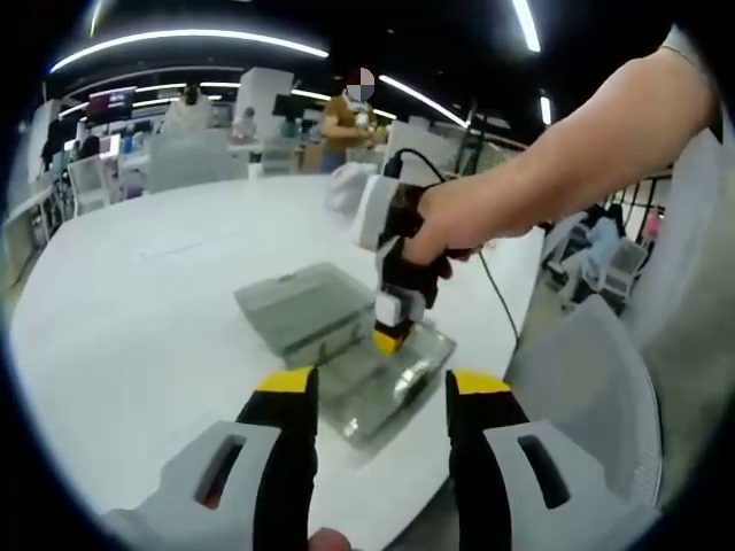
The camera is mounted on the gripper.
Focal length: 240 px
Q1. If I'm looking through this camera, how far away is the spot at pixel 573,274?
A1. roughly 243.1 centimetres

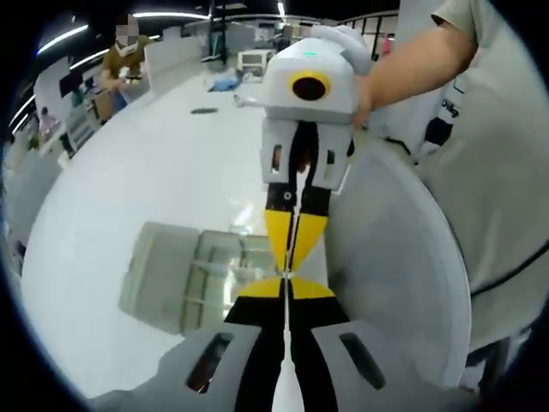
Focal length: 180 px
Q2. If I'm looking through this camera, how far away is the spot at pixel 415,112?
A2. roughly 154.1 centimetres

